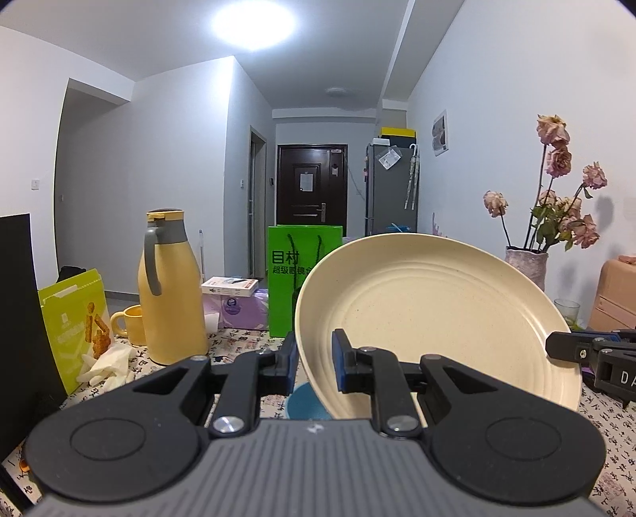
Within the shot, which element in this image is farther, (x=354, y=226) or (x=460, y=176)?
(x=354, y=226)

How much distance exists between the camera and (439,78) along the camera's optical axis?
210.9cm

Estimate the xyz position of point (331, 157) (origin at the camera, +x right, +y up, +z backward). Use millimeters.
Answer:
(262, 1853, -4926)

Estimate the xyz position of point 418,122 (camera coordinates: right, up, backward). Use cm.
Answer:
(114.8, 159.4, -293.1)

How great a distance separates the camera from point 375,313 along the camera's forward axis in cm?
19.7

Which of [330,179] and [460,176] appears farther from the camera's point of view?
[330,179]

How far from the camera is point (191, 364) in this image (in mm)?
87

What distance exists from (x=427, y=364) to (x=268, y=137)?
4.892m

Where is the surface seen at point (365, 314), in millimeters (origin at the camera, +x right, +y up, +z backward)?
(33, -33, -196)

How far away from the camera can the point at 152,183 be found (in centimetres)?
285.8

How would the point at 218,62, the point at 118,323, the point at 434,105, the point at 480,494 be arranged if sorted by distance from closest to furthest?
1. the point at 480,494
2. the point at 118,323
3. the point at 434,105
4. the point at 218,62

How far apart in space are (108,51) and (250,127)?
2127 mm

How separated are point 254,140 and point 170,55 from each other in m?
1.819

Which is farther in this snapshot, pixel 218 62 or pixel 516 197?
pixel 218 62

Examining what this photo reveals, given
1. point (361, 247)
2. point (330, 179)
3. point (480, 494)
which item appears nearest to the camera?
point (480, 494)

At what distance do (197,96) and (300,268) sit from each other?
2.968 meters

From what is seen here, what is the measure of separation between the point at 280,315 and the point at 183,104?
304.7 cm

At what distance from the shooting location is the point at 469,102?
5.213 feet

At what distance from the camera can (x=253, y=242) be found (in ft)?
13.677

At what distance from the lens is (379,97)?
3.838 metres

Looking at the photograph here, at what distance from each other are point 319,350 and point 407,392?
95 millimetres

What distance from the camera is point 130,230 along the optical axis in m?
2.966

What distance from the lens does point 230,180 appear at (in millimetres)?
3008
